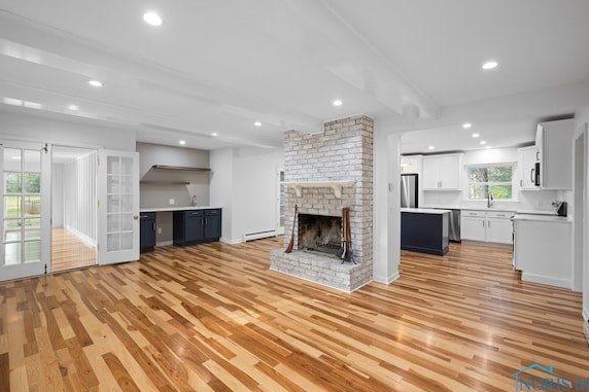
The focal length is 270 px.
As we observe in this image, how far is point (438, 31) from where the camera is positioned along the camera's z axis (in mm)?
1927

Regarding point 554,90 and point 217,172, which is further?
point 217,172

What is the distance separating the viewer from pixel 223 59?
233 centimetres

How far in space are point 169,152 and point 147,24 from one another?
18.1 ft

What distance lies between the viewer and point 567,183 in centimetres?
384

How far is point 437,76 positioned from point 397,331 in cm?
257

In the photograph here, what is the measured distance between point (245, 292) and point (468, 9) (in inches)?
144

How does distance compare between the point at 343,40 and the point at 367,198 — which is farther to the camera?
the point at 367,198

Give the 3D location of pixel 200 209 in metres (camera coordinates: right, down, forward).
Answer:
(-2.38, 0.33, 6.85)

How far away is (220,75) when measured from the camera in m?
2.66

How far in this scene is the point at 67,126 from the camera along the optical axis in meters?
4.56

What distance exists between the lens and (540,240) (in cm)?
405

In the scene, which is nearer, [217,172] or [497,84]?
[497,84]

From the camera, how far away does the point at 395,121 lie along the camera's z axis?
399cm

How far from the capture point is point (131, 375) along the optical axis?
206cm

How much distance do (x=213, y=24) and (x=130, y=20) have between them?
0.55 metres

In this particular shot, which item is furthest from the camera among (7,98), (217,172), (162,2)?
(217,172)

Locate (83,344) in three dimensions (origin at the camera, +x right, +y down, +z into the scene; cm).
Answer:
(-191, 134, 247)

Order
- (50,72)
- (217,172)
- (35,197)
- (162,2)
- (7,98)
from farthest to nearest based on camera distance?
1. (217,172)
2. (35,197)
3. (7,98)
4. (50,72)
5. (162,2)

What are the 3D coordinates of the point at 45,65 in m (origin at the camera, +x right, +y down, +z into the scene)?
(-2.13, -1.12, 2.30)

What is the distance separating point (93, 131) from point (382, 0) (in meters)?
5.23

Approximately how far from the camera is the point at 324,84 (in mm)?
2888

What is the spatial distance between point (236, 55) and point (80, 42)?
1191 mm
